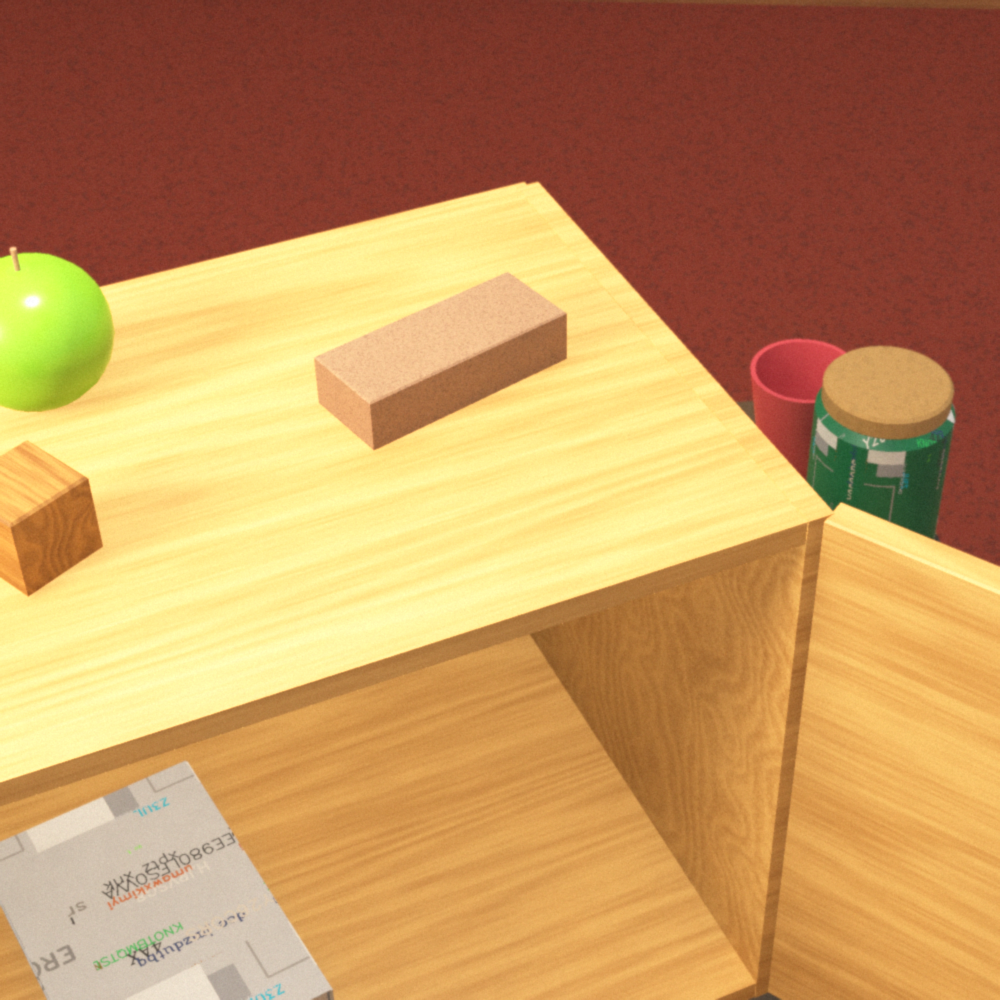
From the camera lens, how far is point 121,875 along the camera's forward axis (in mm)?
965

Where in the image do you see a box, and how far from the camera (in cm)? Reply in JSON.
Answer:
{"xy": [440, 359], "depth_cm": 77.0}

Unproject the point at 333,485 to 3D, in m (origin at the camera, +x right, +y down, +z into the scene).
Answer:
(-0.067, -0.006, 0.749)

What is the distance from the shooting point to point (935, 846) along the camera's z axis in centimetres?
79.3

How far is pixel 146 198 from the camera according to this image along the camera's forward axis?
9.901 ft

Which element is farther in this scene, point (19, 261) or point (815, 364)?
point (815, 364)

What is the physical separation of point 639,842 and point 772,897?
0.124 metres

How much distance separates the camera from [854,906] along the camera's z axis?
84.9 centimetres

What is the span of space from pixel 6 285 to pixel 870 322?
2.095 metres

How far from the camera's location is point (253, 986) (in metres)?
0.911

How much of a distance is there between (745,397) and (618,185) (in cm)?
59.1

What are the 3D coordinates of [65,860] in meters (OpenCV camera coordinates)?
(-0.227, 0.189, 0.973)

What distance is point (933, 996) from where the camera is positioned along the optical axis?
850 mm

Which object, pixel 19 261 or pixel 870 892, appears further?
pixel 870 892

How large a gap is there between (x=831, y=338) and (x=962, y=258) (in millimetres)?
304

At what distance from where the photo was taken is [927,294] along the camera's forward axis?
2759 millimetres

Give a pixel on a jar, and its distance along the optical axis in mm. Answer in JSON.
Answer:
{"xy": [883, 436], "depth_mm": 1079}

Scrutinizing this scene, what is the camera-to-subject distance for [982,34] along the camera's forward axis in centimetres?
339.1

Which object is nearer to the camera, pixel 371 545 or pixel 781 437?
pixel 371 545
